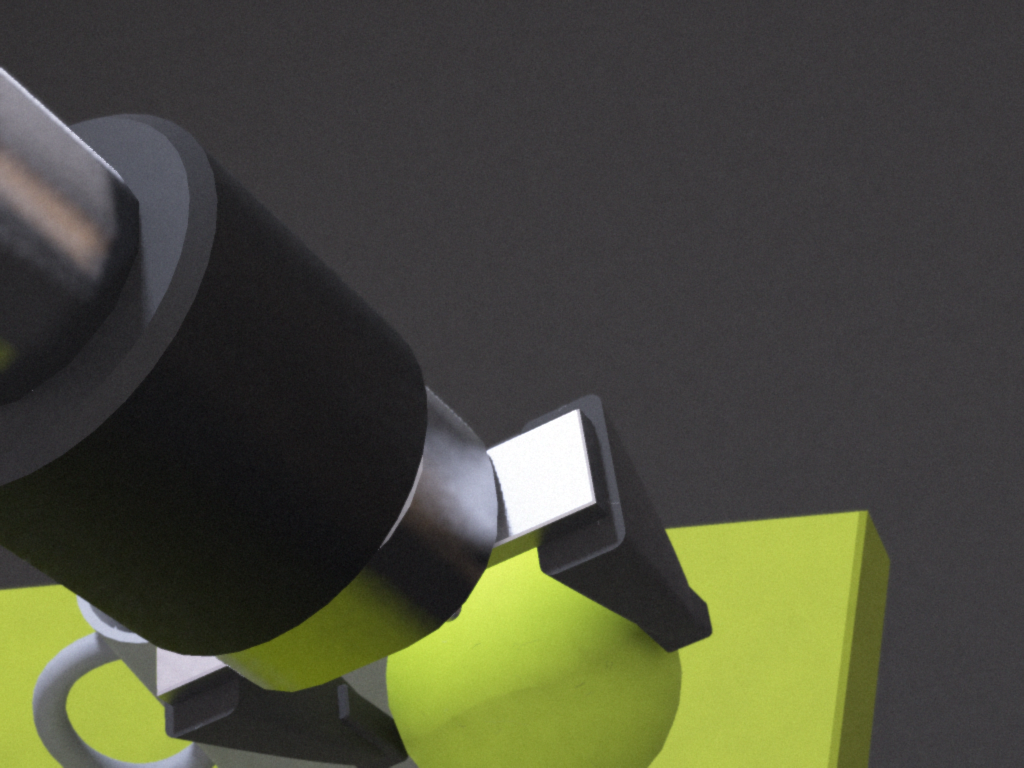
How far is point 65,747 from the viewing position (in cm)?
62.1

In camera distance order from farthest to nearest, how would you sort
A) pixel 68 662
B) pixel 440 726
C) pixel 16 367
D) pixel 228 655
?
pixel 68 662 → pixel 440 726 → pixel 228 655 → pixel 16 367

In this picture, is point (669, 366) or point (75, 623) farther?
point (669, 366)

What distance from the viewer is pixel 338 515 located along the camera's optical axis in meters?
0.339

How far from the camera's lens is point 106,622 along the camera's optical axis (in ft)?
1.984

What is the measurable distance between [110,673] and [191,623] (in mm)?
399

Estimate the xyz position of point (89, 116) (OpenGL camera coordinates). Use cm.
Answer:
(-54.4, 34.5, -267.4)

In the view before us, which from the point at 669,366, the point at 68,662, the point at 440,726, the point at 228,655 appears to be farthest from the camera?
the point at 669,366

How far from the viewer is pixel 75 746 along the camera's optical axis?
624mm

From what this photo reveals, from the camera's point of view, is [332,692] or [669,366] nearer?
[332,692]

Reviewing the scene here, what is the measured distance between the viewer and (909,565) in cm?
166.0

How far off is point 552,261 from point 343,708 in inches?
66.03

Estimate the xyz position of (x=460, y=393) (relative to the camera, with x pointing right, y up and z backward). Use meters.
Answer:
(-0.050, -0.009, -2.018)

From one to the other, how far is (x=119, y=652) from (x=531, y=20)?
1894 millimetres

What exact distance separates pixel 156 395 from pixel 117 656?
317 mm

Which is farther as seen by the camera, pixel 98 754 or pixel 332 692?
pixel 98 754

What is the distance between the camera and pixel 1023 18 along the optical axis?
2061mm

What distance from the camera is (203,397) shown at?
313mm

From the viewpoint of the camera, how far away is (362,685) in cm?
61.4

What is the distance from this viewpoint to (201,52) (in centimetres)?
267.0

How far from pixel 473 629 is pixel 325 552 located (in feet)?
0.280

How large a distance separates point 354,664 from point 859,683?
0.275 meters

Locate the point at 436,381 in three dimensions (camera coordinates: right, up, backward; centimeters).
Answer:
(-7.4, 0.2, -204.5)
